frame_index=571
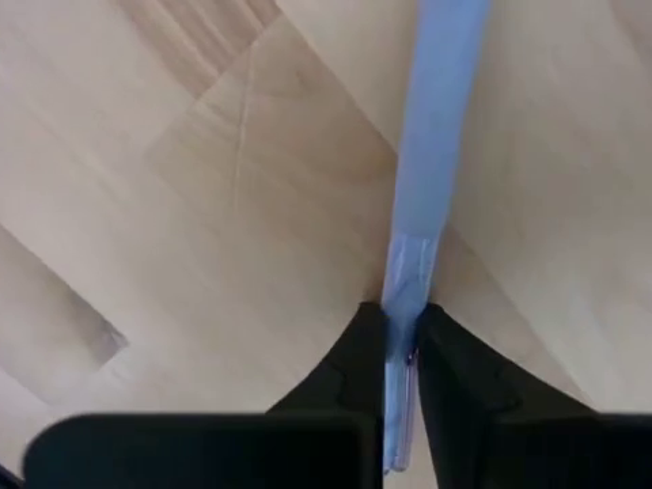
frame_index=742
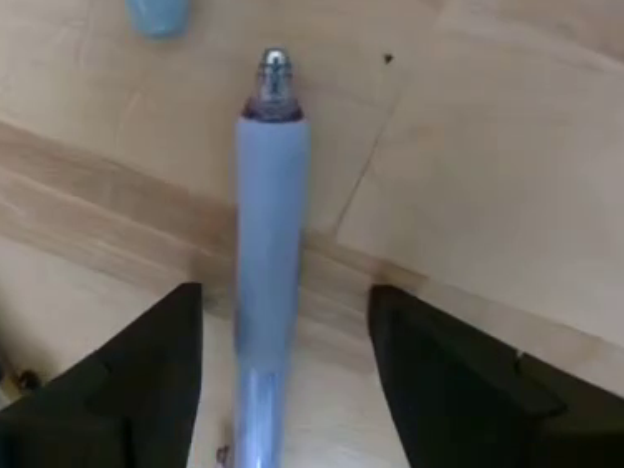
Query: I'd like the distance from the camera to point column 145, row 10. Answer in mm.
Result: 72 mm or so.
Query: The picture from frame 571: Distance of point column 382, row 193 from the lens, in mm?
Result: It's 96 mm away.
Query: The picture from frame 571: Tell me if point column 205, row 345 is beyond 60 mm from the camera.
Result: yes
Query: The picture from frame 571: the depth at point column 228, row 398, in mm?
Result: Estimated at 132 mm.
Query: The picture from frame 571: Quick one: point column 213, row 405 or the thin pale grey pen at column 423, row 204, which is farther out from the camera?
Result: Point column 213, row 405 lies farther out.
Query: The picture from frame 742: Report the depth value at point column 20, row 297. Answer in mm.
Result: Looks like 95 mm.
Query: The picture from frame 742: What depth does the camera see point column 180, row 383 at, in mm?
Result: 80 mm from the camera.
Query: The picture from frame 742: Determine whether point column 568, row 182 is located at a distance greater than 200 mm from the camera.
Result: no
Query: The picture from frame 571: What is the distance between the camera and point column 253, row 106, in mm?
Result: Maybe 94 mm.
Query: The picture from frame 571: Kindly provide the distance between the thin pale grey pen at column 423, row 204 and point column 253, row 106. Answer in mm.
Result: It comes to 42 mm.
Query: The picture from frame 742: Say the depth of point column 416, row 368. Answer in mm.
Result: Approximately 88 mm.
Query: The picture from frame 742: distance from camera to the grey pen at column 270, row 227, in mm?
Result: Its depth is about 85 mm.
